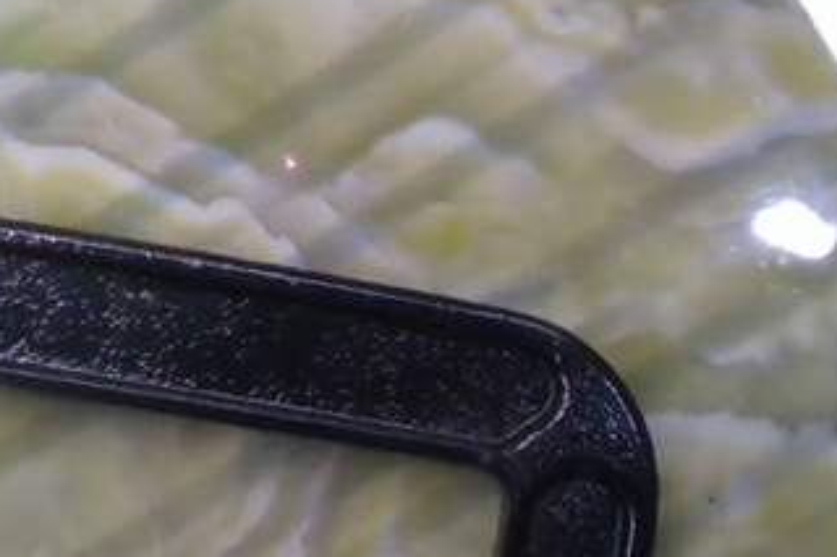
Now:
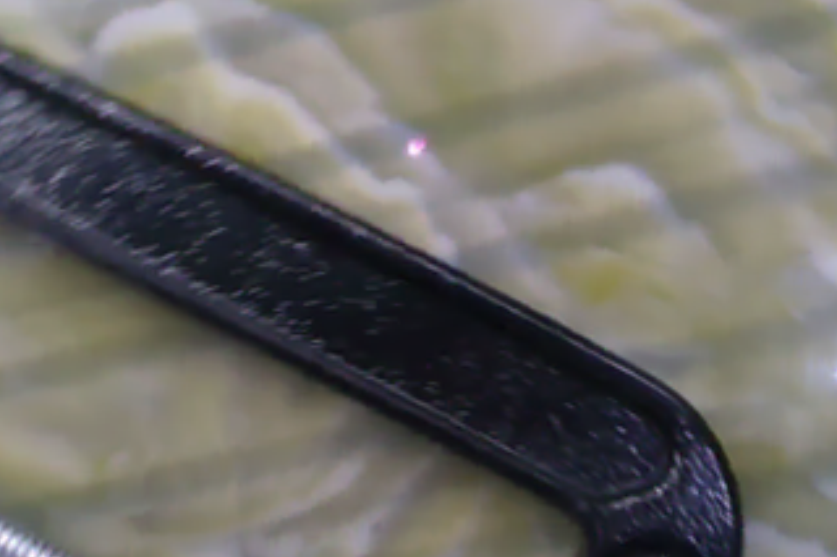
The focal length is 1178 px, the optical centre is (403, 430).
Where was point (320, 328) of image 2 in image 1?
[187, 368]
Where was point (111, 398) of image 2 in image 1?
[12, 499]
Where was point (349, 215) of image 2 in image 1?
[181, 250]
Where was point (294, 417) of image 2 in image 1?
[194, 458]
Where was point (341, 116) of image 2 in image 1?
[146, 156]
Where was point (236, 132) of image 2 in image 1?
[49, 202]
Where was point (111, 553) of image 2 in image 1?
out of view
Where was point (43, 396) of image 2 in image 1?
out of view
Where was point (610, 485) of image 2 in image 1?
[510, 428]
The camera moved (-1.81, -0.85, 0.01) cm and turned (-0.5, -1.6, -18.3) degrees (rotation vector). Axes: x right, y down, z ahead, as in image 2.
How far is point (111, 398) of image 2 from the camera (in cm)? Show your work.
In image 1: (12, 499)
Lens distortion: small
Without the rotation = (12, 499) rotated by (0.5, 1.6, 18.3) degrees = (47, 368)
Disparity in x = 47 - 111 = -64 px
Pixels from centre = 47 - 403 = -356 px
Depth = (focal length * move right - pixels from centre * move ahead) / disparity = (1178 * (-1.81) - (-356) * 0.01) / (-64) = (-2132.18 - (-3.56)) / (-64) = -2128.62 / (-64) = 33.3 cm
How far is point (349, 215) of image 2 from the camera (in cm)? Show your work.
In image 1: (181, 250)
Lens distortion: small
Without the rotation = (181, 250) rotated by (0.5, 1.6, 18.3) degrees = (283, 185)
Disparity in x = 283 - 349 = -66 px
Pixels from centre = 283 - 403 = -120 px
Depth = (focal length * move right - pixels from centre * move ahead) / disparity = (1178 * (-1.81) - (-120) * 0.01) / (-66) = (-2132.18 - (-1.2)) / (-66) = -2130.98 / (-66) = 32.3 cm
